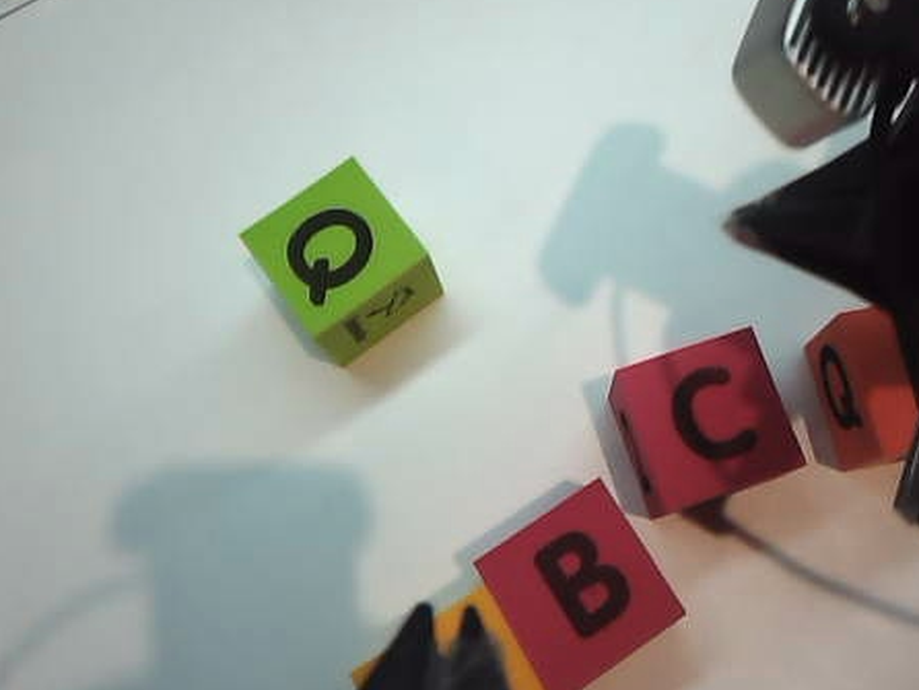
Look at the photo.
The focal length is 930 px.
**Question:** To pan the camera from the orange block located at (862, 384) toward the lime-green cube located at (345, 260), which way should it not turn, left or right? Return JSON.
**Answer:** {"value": "right"}

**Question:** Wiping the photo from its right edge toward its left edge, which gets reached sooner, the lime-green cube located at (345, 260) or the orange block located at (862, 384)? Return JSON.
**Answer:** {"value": "the orange block"}

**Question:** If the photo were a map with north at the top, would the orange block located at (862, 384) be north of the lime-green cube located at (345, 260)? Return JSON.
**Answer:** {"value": "no"}

